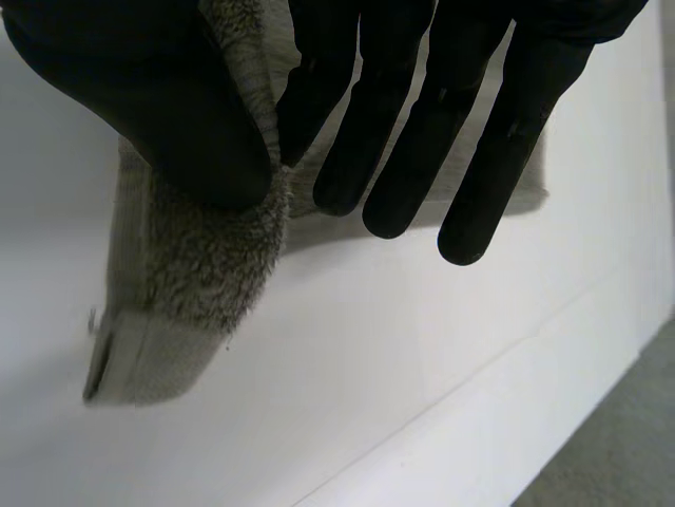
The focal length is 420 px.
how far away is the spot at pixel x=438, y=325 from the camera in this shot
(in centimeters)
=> Approximately 27.5 cm.
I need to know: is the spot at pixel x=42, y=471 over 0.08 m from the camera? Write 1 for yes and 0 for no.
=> 1
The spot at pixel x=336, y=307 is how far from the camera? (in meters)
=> About 0.221 m.
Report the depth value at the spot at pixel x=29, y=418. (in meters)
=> Approximately 0.139 m.
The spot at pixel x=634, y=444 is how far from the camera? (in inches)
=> Roughly 28.2 in from the viewpoint.
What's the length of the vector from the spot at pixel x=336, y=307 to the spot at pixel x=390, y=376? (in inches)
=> Approximately 2.4 in.
